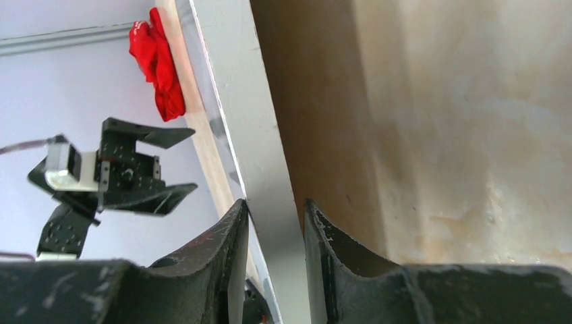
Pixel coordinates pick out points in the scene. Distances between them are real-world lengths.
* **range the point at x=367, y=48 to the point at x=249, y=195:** 4 inches
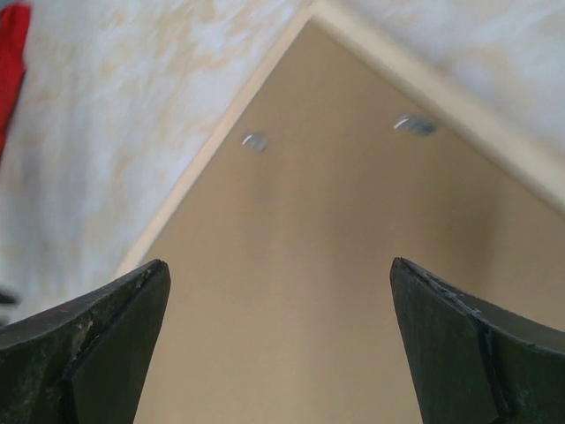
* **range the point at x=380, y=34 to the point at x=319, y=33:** 2 inches
